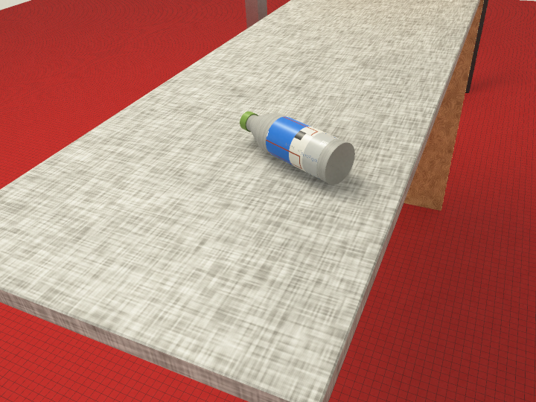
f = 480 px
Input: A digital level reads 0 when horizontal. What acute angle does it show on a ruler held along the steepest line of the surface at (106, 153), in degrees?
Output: About 0 deg
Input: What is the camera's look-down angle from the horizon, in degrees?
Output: About 36 deg
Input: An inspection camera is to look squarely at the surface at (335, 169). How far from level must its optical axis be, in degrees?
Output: About 0 deg
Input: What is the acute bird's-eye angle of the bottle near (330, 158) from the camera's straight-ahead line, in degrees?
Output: About 40 deg
